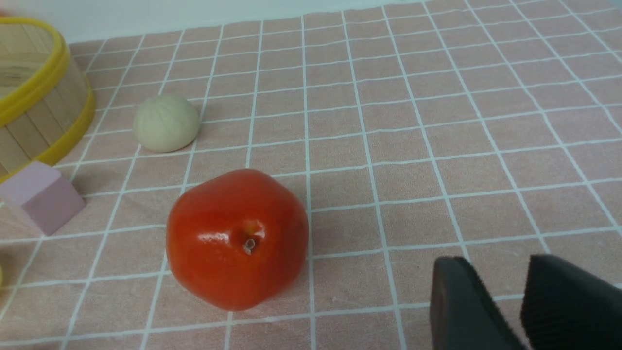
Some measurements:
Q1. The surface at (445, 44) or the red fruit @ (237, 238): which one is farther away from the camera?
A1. surface at (445, 44)

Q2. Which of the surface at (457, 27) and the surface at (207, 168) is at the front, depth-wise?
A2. surface at (207, 168)

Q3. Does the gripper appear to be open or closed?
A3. The two dark gripper fingers appear to be slightly apart at their tips, with nothing visibly held between them.

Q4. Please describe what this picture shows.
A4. The picture shows a shiny red, rounded fruit or vegetable on a surface with a grid of pale lines, with a small pale rounded object, a light purple block and part of a yellow-rimmed container to the left, and dark gripper fingers at the lower right.

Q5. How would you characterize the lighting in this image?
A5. The lighting is fairly dim and soft, though the objects remain clearly visible.

